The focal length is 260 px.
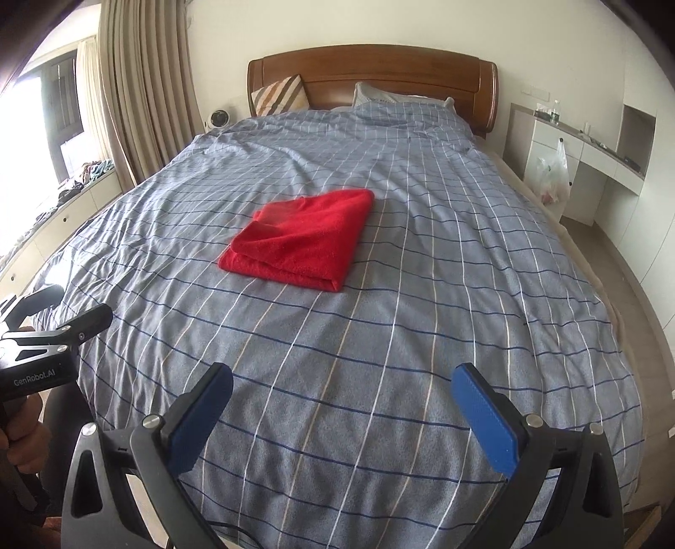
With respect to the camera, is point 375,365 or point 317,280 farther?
point 317,280

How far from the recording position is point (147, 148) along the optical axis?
140.8 centimetres

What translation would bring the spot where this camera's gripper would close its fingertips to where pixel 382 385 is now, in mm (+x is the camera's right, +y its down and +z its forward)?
(39, 54, 104)

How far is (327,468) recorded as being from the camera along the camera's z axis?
0.188 m

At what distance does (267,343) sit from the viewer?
26.5 cm

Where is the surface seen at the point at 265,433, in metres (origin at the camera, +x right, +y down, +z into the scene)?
(-0.069, 0.132, 0.207)

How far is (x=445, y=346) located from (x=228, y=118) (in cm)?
235.1

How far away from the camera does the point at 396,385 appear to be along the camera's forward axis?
0.232m

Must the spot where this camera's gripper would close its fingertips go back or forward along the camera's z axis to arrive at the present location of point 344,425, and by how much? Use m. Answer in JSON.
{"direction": "forward", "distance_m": 0.079}

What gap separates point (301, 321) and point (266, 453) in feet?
0.485

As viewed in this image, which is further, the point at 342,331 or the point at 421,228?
the point at 421,228

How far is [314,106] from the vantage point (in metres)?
1.506

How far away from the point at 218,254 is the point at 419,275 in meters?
0.323

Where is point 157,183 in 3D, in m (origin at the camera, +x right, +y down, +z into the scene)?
(-0.681, -0.396, 0.726)

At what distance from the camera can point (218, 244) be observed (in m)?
0.418

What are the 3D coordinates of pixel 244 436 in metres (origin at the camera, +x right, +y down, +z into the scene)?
(-0.091, 0.138, 0.205)

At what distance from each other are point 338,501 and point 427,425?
0.353ft

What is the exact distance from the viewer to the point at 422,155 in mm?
766

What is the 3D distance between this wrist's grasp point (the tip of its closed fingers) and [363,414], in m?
0.115

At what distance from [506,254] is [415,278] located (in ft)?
0.610

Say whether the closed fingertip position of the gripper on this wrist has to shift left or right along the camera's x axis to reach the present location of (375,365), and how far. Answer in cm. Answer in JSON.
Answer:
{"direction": "right", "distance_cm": 3.3}

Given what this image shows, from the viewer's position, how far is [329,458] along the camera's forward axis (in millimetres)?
192

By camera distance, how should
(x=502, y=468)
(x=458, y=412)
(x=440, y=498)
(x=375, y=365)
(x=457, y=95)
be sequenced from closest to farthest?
(x=502, y=468), (x=440, y=498), (x=458, y=412), (x=375, y=365), (x=457, y=95)

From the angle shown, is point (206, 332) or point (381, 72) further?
point (381, 72)

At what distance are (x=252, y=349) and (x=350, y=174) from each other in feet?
1.678

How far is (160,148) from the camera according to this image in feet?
5.111

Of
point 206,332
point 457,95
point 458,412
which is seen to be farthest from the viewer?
point 457,95
